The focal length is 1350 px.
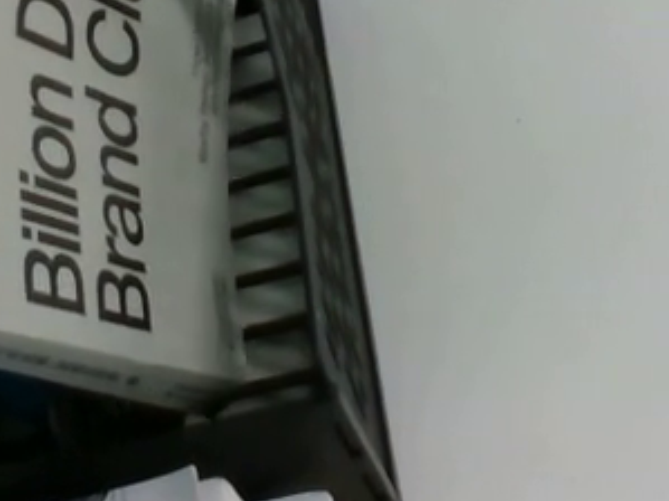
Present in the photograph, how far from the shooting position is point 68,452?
1.291ft

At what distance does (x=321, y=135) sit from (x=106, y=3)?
0.10 metres

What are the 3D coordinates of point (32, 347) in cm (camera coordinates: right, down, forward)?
(-7.8, 2.5, 34.6)

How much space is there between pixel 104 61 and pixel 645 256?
20.1 centimetres

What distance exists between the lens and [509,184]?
0.51 meters

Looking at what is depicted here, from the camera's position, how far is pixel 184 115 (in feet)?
1.47

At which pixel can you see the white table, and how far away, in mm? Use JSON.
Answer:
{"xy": [636, 200], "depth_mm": 495}

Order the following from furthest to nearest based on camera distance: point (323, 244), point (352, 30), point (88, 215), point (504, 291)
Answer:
point (352, 30)
point (504, 291)
point (323, 244)
point (88, 215)

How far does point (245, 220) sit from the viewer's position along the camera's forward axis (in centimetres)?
48.4

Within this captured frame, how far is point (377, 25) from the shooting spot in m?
0.57

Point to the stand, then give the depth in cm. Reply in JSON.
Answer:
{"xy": [312, 267], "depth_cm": 40.4}

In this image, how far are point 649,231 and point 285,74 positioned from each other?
145 millimetres

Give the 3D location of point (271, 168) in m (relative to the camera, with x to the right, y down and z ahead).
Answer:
(-0.024, -0.031, 0.511)

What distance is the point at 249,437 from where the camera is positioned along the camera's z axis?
1.282 ft

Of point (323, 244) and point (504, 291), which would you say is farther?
point (504, 291)

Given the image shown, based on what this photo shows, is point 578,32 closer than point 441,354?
No

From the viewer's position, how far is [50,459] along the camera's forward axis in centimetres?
39.4

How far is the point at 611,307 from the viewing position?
474mm

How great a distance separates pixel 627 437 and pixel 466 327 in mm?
69
